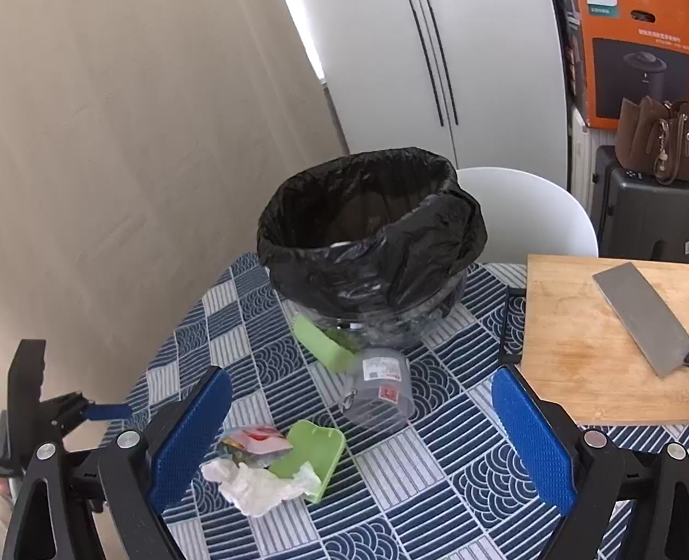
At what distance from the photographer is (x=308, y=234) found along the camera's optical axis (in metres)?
0.488

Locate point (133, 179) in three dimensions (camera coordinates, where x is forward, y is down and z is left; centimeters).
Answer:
(67.0, -23.9, 51.3)

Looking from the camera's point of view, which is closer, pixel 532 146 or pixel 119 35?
pixel 119 35

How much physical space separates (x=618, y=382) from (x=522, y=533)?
18.9cm

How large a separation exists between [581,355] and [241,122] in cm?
106.2

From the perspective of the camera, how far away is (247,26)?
88.3 centimetres

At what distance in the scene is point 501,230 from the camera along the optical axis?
0.553 meters

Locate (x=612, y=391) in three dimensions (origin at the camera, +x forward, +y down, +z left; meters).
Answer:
(0.259, 0.121, -0.285)

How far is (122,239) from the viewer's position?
0.664 meters

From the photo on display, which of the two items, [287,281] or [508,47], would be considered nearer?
[287,281]

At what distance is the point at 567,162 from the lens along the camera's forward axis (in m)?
1.110

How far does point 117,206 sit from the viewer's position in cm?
64.1

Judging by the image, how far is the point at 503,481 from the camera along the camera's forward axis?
0.260 meters

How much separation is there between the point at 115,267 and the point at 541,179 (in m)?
0.901

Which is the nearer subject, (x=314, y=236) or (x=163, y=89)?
(x=314, y=236)

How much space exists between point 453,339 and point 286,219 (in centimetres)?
27.0

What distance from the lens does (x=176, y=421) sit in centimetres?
7.9
